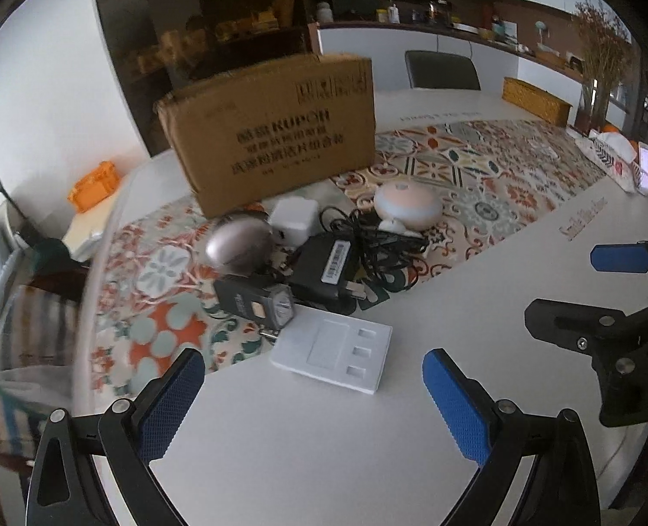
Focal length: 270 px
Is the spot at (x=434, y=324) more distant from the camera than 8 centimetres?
yes
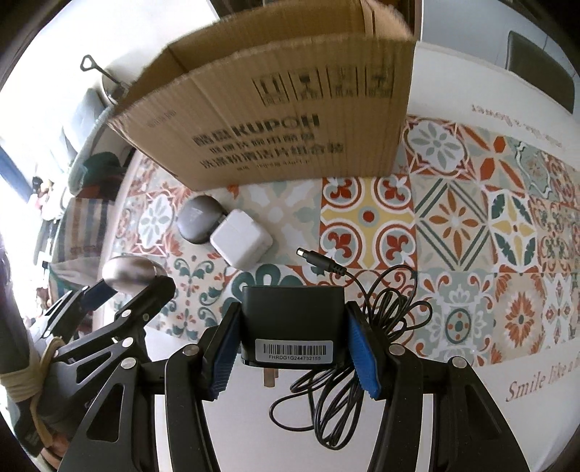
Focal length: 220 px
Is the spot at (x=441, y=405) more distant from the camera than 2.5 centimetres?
yes
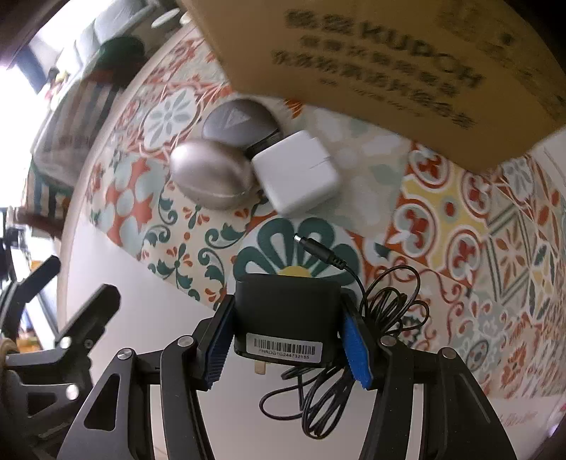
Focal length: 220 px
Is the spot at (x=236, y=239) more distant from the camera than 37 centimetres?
no
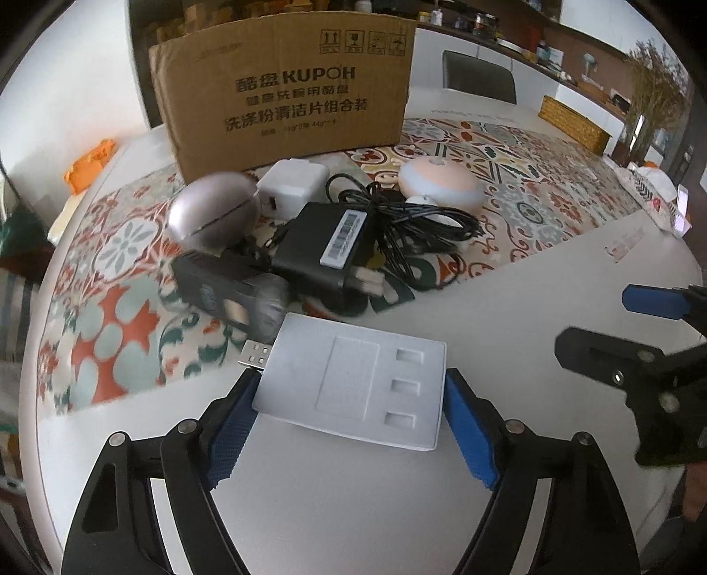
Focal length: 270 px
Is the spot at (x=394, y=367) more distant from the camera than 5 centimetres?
yes
